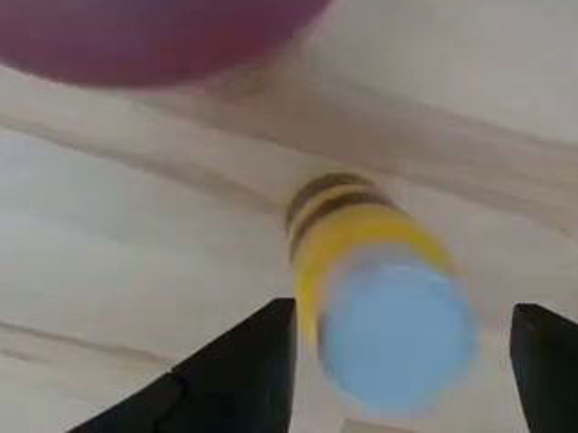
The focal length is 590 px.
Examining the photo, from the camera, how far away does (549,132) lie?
7.55 inches

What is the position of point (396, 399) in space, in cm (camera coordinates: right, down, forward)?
(1.8, 3.1, 10.0)

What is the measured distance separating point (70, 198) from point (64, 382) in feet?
0.204

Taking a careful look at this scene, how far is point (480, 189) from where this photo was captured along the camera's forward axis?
0.640ft

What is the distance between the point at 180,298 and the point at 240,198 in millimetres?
39

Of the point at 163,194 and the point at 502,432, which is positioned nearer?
the point at 163,194

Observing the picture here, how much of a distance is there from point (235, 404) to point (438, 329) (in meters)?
0.042

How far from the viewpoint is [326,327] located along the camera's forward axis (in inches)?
3.91

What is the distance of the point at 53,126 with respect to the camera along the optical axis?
0.186 metres

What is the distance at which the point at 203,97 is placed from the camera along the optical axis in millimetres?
185

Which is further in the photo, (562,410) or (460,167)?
(460,167)

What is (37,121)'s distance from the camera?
0.185 meters

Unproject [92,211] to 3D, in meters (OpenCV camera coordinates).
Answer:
(-0.060, -0.002, 0.192)

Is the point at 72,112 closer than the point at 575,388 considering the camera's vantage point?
No

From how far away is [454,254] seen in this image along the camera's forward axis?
19.9 centimetres

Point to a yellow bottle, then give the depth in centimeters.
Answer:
[361,265], 10.3 centimeters

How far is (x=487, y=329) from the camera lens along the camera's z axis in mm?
206

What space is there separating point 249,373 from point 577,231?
0.539ft
